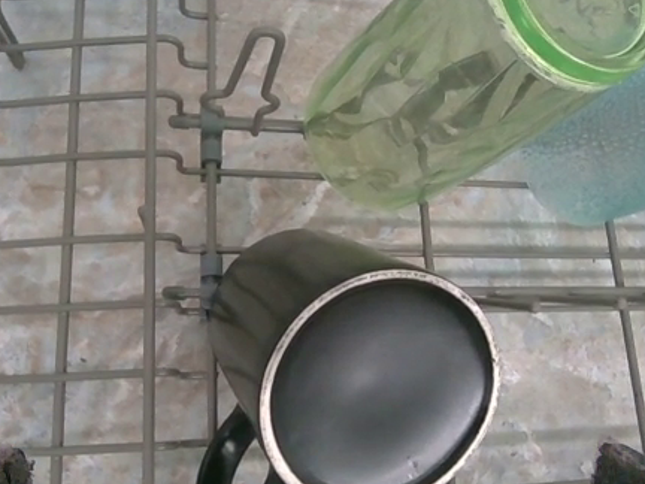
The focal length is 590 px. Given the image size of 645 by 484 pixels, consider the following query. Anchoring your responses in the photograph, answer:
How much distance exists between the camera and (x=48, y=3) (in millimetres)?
329

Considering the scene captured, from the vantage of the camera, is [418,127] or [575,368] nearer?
[418,127]

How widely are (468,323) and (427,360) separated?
0.017 m

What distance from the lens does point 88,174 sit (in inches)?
12.04

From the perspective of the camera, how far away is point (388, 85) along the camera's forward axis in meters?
0.217

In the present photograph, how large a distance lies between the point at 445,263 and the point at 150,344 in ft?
0.592

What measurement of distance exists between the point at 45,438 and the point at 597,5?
0.277 metres

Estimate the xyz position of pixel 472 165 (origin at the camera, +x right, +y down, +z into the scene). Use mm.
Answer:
(59, -30, 234)

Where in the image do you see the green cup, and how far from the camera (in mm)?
[471, 67], 185 mm

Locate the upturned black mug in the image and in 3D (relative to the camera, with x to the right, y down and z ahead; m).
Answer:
(351, 381), at (0.009, 0.042, 0.175)

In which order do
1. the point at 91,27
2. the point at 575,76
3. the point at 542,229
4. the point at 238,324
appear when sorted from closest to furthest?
the point at 575,76 < the point at 238,324 < the point at 91,27 < the point at 542,229

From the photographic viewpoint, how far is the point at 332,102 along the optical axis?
0.255 meters

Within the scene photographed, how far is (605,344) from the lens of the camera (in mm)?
345

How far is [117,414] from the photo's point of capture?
0.892ft

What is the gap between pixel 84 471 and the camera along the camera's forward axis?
0.262 metres

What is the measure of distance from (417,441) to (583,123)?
0.174 metres

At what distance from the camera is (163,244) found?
0.995ft

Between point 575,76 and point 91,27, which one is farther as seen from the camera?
point 91,27

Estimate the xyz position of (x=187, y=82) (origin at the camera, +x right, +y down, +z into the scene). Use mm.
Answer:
(-76, -89, 332)
